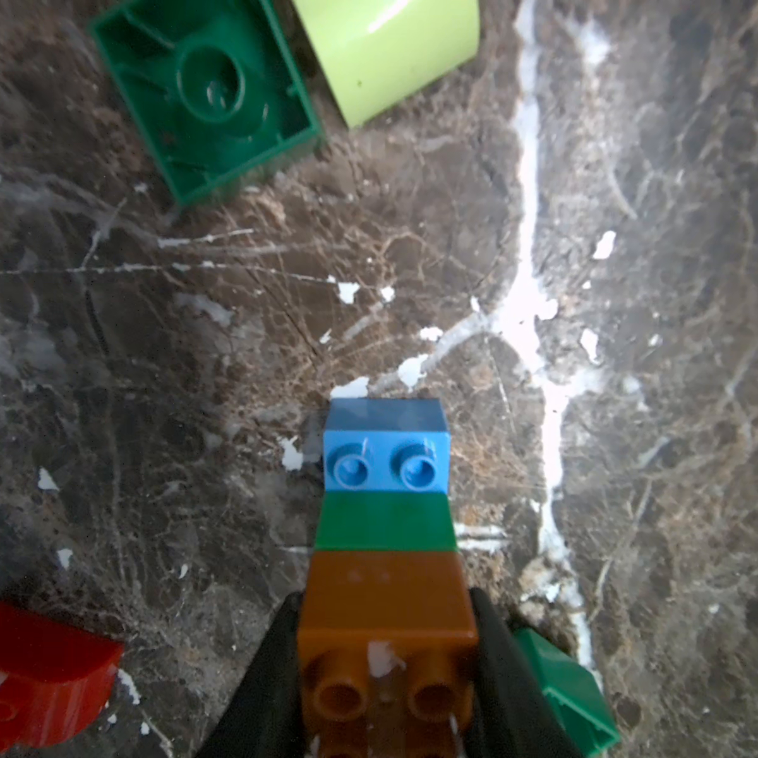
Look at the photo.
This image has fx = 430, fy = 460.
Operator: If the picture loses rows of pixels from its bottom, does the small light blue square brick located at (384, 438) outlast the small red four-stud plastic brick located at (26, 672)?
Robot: Yes
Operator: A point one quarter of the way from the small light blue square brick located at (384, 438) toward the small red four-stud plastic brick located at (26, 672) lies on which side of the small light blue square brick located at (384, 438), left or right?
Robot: Left
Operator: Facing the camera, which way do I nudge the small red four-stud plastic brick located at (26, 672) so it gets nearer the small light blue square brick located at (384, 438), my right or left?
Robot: Left
